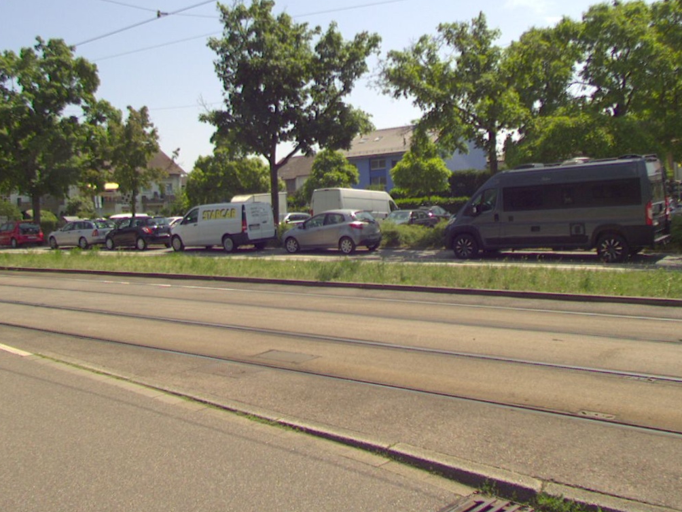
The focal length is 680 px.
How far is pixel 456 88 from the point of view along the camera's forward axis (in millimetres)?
20260

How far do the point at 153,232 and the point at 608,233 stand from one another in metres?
19.4

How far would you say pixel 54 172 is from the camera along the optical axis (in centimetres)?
4073

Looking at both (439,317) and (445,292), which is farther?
(445,292)

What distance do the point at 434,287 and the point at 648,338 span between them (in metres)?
4.45

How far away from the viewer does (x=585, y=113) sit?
39.2m

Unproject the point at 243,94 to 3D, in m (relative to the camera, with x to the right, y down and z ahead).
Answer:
(-3.85, -6.13, 26.12)

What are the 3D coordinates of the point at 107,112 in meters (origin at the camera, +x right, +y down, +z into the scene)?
(-14.46, -8.62, 40.85)

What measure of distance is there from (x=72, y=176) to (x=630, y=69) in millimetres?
32917

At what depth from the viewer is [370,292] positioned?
1207 centimetres

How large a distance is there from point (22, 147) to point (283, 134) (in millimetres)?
24306

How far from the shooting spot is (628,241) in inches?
689

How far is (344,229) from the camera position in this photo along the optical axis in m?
23.0

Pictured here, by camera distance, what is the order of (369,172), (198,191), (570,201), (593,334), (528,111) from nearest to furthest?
(593,334) → (570,201) → (528,111) → (198,191) → (369,172)

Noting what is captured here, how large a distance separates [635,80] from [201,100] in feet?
82.7

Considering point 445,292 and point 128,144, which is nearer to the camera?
point 445,292

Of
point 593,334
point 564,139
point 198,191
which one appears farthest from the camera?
point 198,191

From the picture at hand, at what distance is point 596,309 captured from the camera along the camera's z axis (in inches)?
373

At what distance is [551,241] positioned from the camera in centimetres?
1838

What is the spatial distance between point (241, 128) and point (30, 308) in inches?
691

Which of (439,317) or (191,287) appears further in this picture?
(191,287)

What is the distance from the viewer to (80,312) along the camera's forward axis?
11.0m

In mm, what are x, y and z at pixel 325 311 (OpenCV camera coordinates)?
(-251, 795, 10183)
